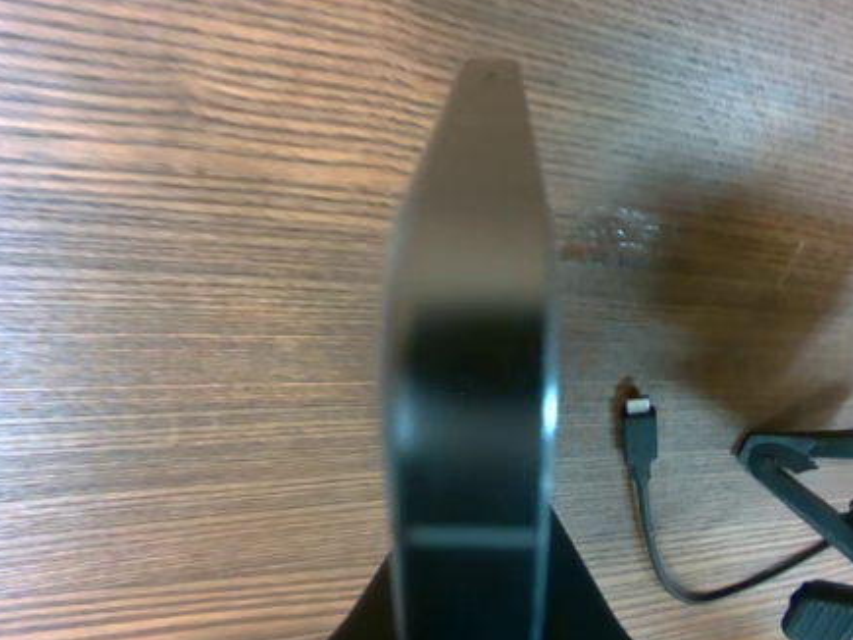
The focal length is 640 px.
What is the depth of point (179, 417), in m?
0.167
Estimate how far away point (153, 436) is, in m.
0.167
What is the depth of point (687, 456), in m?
0.254
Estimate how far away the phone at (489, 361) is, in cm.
4.9
